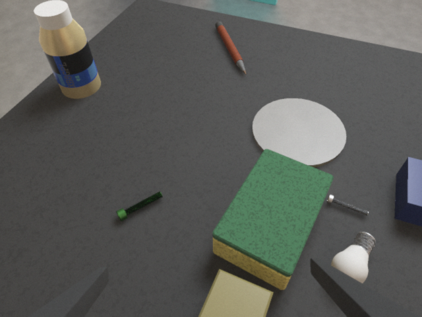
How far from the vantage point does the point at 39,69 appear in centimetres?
145.0

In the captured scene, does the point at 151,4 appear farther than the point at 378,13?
No

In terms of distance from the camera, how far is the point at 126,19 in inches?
18.64

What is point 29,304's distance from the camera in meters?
0.235

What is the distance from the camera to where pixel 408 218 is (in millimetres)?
267

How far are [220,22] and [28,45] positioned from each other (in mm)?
1450

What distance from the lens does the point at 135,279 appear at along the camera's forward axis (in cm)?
24.5

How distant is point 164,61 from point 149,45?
41mm

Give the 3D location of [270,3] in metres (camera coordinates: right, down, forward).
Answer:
(0.307, -0.804, 1.765)

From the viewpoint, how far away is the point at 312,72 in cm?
39.2

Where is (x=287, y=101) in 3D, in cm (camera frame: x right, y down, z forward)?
(8.0, -6.0, 35.5)

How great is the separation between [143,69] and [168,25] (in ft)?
0.318

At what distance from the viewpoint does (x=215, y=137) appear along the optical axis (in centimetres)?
33.0

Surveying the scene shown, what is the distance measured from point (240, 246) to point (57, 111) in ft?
0.813

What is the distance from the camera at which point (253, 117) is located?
13.64 inches

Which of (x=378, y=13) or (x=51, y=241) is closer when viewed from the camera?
(x=51, y=241)

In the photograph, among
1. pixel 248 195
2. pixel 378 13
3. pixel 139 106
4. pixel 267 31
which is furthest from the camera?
pixel 378 13
